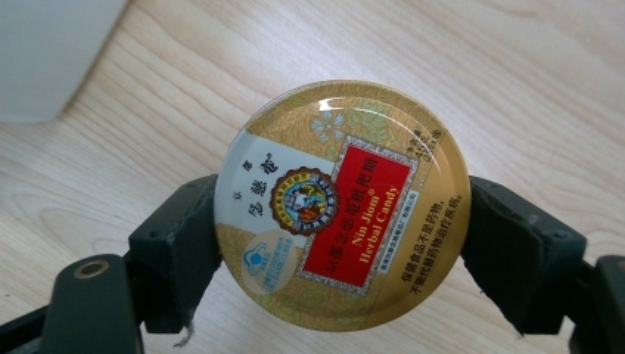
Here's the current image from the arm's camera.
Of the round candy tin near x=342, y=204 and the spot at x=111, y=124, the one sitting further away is the spot at x=111, y=124.
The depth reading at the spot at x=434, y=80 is 0.166m.
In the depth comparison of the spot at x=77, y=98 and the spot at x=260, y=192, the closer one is the spot at x=260, y=192.
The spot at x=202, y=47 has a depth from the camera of 0.157m.
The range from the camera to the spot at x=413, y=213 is 0.076m.
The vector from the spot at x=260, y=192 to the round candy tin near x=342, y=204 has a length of 0.019m.
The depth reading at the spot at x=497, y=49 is 0.166m.
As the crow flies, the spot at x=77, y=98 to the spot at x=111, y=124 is 0.020m.
